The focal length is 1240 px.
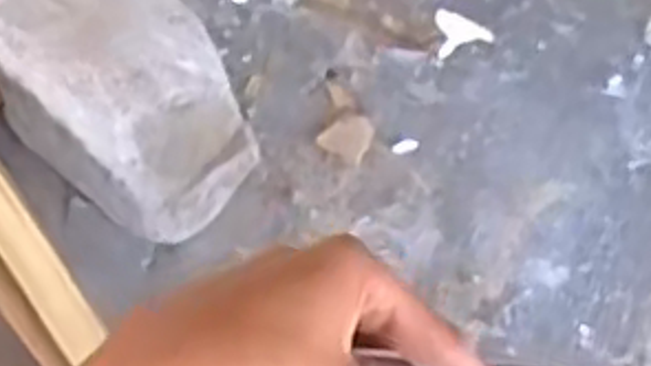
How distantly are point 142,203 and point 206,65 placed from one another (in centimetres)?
7.8

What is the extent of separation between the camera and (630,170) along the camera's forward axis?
0.750 meters

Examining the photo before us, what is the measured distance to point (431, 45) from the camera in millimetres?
782

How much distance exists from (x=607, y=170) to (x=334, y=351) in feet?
1.241

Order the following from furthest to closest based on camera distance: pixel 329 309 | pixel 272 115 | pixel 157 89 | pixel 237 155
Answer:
pixel 272 115 > pixel 237 155 > pixel 157 89 > pixel 329 309

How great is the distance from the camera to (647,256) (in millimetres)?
721

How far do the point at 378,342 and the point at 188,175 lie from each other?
0.747 feet

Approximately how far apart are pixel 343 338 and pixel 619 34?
0.448 metres

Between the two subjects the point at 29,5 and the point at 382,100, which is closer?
the point at 29,5

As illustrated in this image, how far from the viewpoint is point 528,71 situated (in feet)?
2.545

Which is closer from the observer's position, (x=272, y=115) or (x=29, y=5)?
(x=29, y=5)

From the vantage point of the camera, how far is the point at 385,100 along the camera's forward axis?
2.483 ft

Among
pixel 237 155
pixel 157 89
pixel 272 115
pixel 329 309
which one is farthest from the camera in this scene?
pixel 272 115

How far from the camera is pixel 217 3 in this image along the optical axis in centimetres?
78.5

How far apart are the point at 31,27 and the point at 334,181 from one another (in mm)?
202

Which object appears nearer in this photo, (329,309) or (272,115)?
(329,309)

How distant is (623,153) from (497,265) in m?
0.114

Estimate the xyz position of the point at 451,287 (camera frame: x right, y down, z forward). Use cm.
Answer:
(6.8, 5.7, 69.0)

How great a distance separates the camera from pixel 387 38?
0.784m

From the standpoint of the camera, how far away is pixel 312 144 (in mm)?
734

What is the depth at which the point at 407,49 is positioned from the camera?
30.75 inches

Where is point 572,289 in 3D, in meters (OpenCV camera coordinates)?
(0.134, 0.059, 0.702)

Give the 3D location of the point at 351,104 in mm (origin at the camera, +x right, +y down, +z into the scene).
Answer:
(15, -47, 753)
